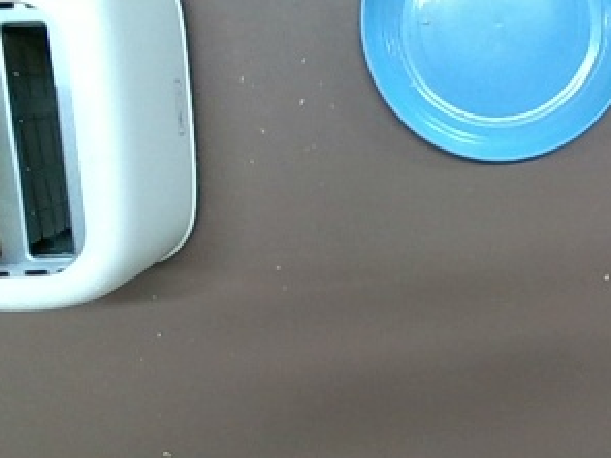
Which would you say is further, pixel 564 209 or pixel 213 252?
pixel 213 252

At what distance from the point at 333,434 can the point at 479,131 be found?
272 millimetres

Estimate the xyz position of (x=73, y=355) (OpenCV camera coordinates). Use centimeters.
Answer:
(-18.0, 10.1, 66.6)

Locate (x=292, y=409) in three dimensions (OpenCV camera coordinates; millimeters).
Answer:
(-9, 146, 653)

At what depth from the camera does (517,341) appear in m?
0.620

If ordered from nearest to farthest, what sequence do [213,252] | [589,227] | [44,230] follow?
1. [44,230]
2. [589,227]
3. [213,252]

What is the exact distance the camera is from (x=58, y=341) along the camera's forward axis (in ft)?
2.182

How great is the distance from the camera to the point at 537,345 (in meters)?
0.619

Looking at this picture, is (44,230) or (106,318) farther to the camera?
(106,318)

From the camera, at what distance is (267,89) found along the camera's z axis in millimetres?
608

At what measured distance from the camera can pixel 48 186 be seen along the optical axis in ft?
1.697

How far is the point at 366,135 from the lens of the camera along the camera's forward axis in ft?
1.985

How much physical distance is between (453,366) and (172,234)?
0.788 ft

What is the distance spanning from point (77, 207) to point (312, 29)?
226 millimetres

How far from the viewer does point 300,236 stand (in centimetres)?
62.6

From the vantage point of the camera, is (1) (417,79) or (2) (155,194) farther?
(1) (417,79)

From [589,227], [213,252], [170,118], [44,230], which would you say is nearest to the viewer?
[44,230]

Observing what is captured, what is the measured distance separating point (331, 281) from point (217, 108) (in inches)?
6.17

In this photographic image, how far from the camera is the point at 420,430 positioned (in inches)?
25.35

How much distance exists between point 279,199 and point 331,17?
141 mm

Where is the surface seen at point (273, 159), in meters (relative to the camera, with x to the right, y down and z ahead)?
(-0.022, -0.052, 0.617)

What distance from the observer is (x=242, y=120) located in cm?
61.5

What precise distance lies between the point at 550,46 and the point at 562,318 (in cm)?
21.2
